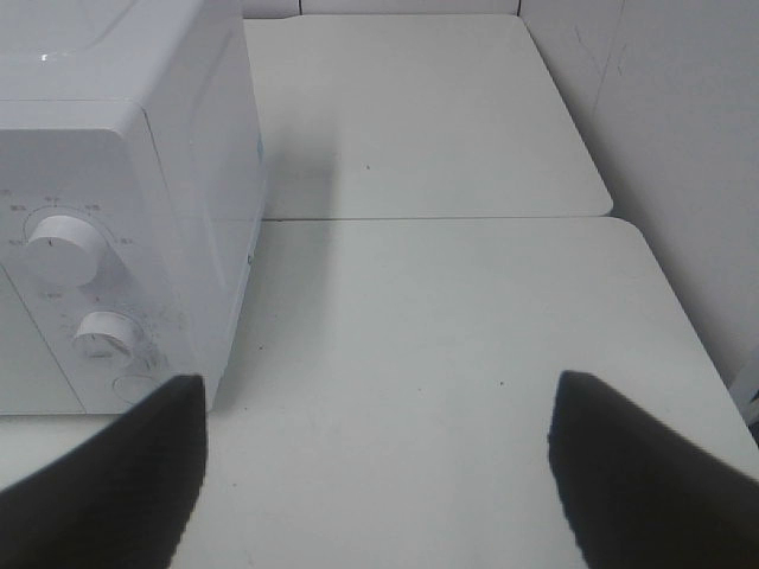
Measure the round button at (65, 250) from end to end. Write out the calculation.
Actual size ≈ 4.0 cm
Opposite edges: (49, 282), (81, 219)
Apparent size = √((81 - 49)² + (282 - 219)²) = 71 px
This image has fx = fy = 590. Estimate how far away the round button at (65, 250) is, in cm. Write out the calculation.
Depth = focal length · actual size / apparent size = 590 · 4.0 / 71 = 33.2 cm
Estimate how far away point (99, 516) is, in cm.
7.5
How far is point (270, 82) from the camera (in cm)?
86.7
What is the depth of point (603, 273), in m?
0.58
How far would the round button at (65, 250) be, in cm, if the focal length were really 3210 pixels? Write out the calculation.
Depth = focal length · actual size / apparent size = 3210 · 4.0 / 71 = 180.8 cm
